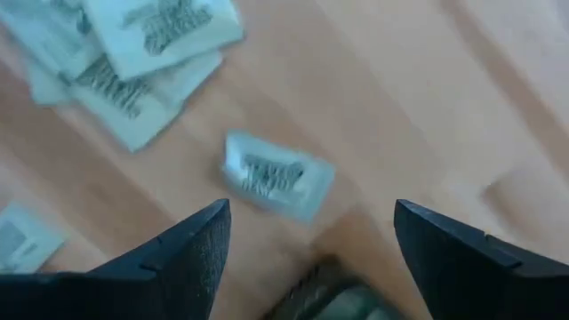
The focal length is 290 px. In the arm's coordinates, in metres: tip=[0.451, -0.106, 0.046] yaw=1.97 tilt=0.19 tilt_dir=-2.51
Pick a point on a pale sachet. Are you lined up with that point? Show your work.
Pale sachet: at (155, 32)
Spot straight below the gripper: (313, 179)
Error right in the image ≈ -0.076 m
Error up in the image ≈ 0.073 m
Image right, in the arm's axes = (cos(yaw), sin(yaw)) = (cos(1.97), sin(1.97)) = (-0.389, 0.921)
Image up, in the arm's axes = (-sin(yaw), cos(yaw)) = (-0.921, -0.389)
Move = error right × image right + error up × image up = -0.076 × (-0.389, 0.921) + 0.073 × (-0.921, -0.389) = (-0.038, -0.098) m
New position = tip + move = (0.451, -0.106) + (-0.038, -0.098) = (0.413, -0.204) m
Length of the move = √((-0.038)² + (-0.098)²) = 0.105 m
Lined up (within 0.02 m)? 0.105 ≥ 0.02, so no
